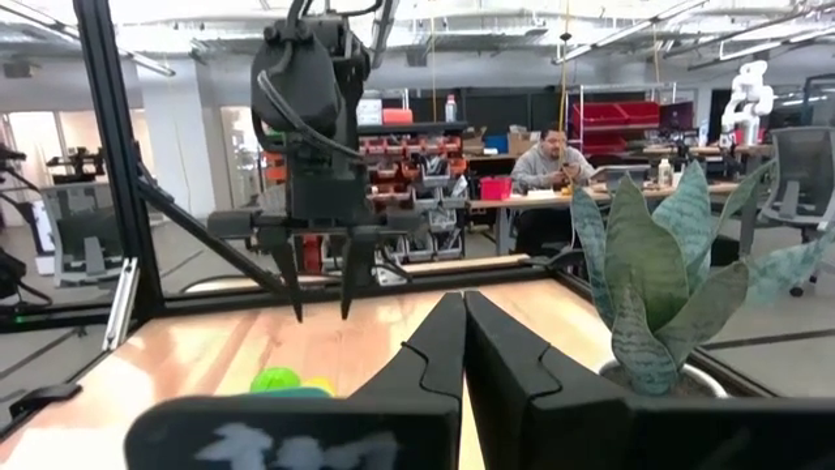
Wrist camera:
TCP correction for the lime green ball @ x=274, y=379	16.1 centimetres to the left / 23.4 centimetres down
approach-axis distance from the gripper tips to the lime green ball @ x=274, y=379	25.7 centimetres
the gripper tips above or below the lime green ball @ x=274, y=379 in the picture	above
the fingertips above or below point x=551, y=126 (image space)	below
